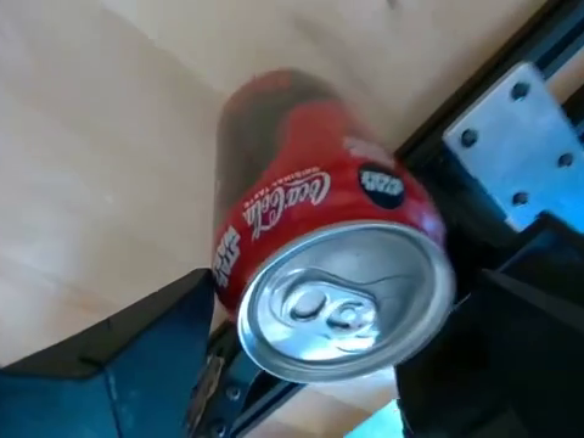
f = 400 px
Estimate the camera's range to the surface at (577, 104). around 19.5 cm
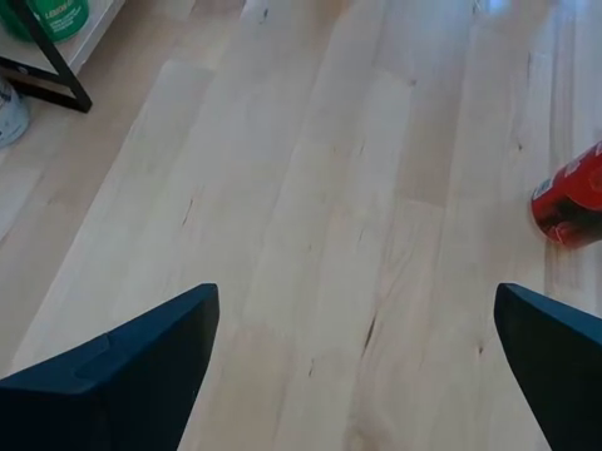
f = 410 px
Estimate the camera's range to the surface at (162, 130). around 35.6 cm
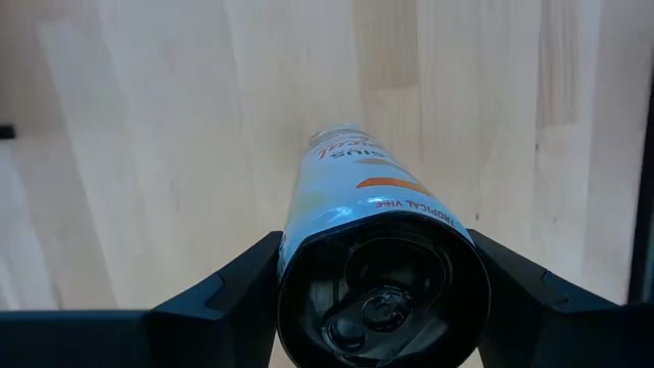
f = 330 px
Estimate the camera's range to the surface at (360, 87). around 25.8 cm
